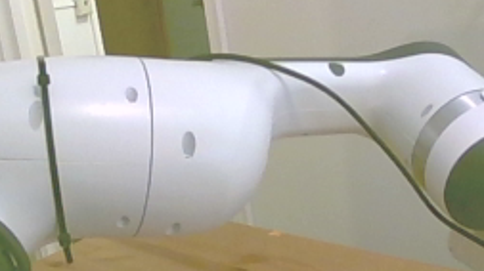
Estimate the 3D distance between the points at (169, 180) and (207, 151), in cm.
2.6
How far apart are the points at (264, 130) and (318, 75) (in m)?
0.12
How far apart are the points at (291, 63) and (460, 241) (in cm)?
26.7
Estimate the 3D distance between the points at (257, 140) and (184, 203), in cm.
5.7
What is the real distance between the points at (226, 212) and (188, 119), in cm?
6.3
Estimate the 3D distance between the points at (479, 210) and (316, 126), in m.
0.14
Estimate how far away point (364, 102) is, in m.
0.59
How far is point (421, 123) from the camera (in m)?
0.54
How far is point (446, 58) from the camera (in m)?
0.59
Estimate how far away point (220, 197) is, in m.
0.42
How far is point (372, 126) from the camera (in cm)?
59.7
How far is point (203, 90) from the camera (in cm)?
42.2
